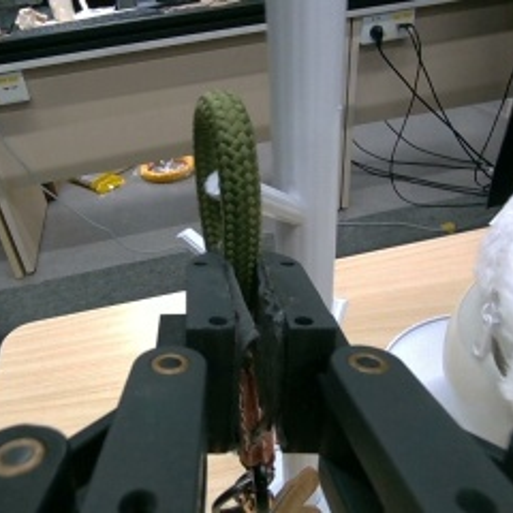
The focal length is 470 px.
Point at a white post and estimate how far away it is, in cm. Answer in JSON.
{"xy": [304, 24], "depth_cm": 11.8}
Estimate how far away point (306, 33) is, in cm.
11.9
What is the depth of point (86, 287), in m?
1.545
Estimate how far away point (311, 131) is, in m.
0.129
